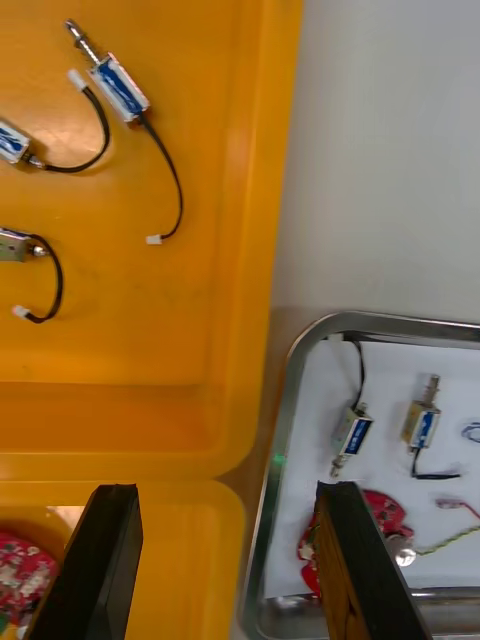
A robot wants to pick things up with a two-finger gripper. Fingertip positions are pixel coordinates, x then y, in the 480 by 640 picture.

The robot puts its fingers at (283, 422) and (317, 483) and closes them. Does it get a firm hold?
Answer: No

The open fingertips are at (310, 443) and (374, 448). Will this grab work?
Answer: Yes

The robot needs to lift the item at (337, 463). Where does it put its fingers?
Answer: [[320, 432], [368, 444]]

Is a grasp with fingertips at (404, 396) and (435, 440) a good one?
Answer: Yes

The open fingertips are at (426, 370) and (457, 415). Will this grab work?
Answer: No

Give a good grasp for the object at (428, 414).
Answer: [[395, 413], [441, 420]]

